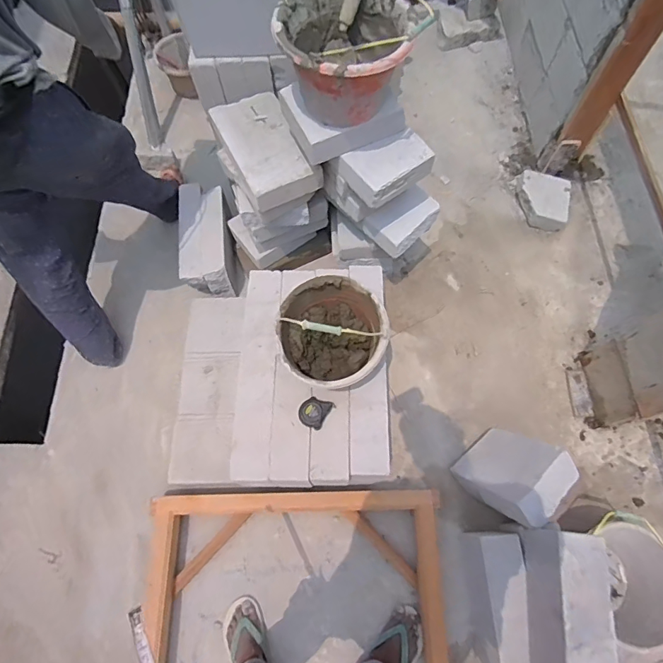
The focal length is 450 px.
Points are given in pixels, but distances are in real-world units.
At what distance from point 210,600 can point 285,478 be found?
466 mm

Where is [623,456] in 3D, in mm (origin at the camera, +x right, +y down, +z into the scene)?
(899, 384, 1383)

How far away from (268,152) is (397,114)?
342mm

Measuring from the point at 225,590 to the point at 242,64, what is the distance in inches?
56.78

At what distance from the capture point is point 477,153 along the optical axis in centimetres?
173.9

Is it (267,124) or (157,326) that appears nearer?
(267,124)

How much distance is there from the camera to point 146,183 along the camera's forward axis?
4.584 feet

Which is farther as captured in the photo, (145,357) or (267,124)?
(145,357)

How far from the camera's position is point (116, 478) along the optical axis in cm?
137.4

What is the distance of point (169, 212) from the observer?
1.532m

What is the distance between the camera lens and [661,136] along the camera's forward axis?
1686 millimetres

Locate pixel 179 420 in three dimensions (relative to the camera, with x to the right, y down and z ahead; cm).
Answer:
(-44.3, 26.0, 130.6)

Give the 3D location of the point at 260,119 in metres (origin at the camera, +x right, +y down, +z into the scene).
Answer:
(-0.193, -0.574, 1.220)

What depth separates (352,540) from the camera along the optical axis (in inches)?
50.86

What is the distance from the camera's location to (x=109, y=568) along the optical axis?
1.279 m

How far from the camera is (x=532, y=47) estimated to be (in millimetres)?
1710

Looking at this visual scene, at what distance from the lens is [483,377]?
146.7 cm

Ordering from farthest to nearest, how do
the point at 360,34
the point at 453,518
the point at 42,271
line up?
1. the point at 453,518
2. the point at 42,271
3. the point at 360,34

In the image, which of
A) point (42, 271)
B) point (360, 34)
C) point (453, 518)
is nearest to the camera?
point (360, 34)

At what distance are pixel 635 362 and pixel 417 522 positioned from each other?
0.717 metres

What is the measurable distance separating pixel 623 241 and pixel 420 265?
2.428ft

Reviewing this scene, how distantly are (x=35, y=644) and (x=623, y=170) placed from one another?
7.878 feet
